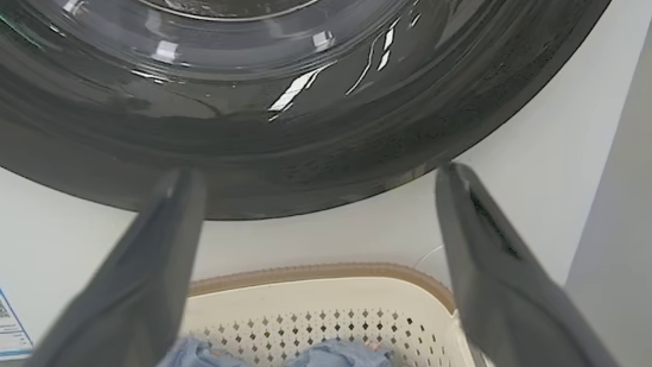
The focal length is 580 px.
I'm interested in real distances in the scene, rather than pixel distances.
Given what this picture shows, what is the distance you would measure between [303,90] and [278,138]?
0.036 m

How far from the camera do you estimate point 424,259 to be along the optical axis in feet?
1.788

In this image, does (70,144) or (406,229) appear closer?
(70,144)

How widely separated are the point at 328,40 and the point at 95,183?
185mm

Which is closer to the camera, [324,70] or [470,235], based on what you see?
[470,235]

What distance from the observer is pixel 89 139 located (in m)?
0.380

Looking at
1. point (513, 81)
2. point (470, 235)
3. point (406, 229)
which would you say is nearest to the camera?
point (470, 235)

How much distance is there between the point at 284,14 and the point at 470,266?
0.343 meters

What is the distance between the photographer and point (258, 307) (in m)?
0.518

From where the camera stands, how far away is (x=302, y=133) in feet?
1.283

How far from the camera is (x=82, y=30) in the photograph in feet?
1.234

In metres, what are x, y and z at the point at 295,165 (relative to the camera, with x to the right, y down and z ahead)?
(-0.021, -0.012, 0.402)

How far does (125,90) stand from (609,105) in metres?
0.354

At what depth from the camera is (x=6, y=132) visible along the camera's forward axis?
371 mm

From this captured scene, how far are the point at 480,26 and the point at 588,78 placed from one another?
0.129 metres

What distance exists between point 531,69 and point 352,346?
28.7 centimetres

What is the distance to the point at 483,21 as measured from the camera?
346mm

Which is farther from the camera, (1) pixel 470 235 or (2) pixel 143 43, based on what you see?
(2) pixel 143 43

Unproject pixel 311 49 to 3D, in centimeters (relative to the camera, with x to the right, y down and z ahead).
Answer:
(-1.0, -9.4, 40.8)

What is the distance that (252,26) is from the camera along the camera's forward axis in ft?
1.353

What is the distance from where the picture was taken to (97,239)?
1.594 ft

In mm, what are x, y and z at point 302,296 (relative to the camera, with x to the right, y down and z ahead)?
(-19, 93, 518)

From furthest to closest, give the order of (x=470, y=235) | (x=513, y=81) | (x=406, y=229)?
(x=406, y=229) → (x=513, y=81) → (x=470, y=235)
